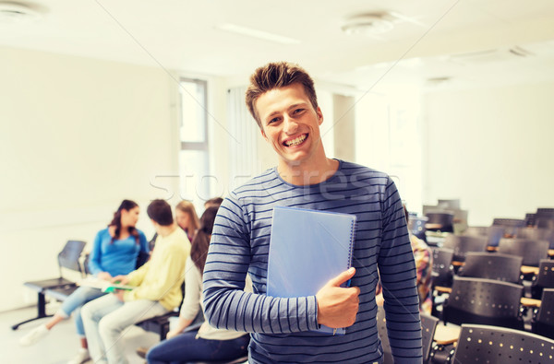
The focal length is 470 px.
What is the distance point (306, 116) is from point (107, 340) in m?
2.94

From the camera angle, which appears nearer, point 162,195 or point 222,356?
point 222,356

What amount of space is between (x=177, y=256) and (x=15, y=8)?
8.59 ft

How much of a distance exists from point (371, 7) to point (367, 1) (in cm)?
21

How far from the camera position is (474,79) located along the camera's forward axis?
8.85 metres

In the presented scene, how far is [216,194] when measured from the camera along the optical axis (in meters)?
8.27

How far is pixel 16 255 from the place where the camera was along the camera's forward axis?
5523 mm

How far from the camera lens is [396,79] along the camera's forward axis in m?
8.56

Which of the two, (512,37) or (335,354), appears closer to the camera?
(335,354)

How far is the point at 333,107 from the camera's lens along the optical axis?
364 inches

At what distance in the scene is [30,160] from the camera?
5.62 m

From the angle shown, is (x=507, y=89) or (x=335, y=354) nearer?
(x=335, y=354)

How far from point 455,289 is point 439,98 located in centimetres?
850

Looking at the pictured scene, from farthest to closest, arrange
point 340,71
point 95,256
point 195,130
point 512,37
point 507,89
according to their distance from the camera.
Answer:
point 507,89 > point 195,130 > point 340,71 > point 512,37 > point 95,256

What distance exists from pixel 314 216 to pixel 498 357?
4.68 feet

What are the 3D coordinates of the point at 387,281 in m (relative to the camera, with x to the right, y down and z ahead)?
(0.26, 0.24, 1.12)

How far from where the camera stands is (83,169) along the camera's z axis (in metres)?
6.13

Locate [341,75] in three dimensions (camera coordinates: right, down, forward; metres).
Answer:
(1.05, -1.75, 7.63)

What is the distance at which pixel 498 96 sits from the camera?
9977 millimetres

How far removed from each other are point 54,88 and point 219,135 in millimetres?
2715

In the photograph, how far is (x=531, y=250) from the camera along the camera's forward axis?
15.4ft

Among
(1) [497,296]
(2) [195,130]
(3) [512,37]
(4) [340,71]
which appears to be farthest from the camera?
(2) [195,130]

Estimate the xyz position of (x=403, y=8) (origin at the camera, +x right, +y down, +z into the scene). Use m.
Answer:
(1.23, -1.68, 4.54)
